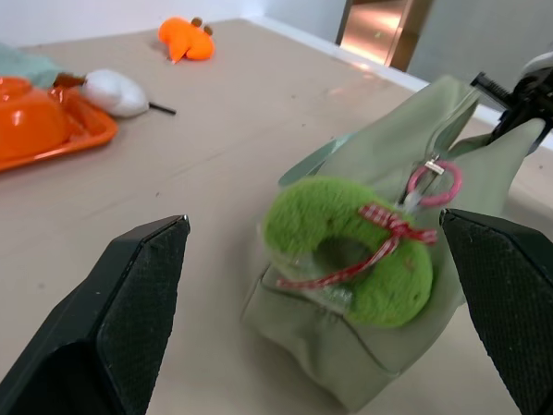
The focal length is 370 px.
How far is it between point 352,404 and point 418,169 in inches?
5.44

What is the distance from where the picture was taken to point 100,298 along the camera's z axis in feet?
0.209

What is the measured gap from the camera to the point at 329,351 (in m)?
0.202

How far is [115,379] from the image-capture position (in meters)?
0.062

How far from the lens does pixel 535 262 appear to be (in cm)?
6.6

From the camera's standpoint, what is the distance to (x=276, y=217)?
0.159m

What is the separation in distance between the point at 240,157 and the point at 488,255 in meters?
0.354

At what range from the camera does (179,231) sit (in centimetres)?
9.7

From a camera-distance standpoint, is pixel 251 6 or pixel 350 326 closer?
pixel 350 326

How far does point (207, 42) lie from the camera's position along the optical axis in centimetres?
61.1

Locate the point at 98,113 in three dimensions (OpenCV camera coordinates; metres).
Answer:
(-0.195, -0.104, 0.403)

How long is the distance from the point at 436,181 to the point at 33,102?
0.356m

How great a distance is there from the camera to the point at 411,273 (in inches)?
5.85

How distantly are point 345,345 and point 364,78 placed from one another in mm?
614

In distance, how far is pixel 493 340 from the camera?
0.077 metres

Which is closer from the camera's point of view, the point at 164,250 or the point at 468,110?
the point at 164,250

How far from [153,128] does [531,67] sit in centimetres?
38.3

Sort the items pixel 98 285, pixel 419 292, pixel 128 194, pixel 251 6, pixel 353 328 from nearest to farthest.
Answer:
1. pixel 98 285
2. pixel 419 292
3. pixel 353 328
4. pixel 128 194
5. pixel 251 6

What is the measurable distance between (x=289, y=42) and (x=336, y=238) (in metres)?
0.719

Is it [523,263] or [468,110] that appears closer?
[523,263]

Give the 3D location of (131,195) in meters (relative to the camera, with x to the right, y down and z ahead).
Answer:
(-0.133, -0.011, 0.340)

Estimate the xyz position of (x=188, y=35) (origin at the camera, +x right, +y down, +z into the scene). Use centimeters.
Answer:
(-14.2, -27.9, 59.1)

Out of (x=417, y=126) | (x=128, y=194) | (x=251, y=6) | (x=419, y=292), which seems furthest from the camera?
(x=251, y=6)
